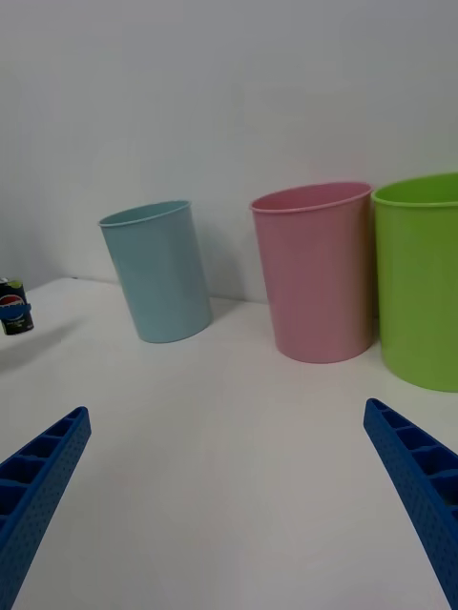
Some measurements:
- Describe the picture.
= Light blue, pink and green bins stand on a white surface against a pale wall, with a small dark Pepsi can at the left and blue gripper fingers in the foreground.
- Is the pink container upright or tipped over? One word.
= Upright
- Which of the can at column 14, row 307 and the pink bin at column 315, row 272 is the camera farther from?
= can
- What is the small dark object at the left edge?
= It is a dark Pepsi can.
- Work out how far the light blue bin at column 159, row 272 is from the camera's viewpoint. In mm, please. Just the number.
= 594
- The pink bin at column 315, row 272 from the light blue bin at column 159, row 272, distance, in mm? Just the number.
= 257
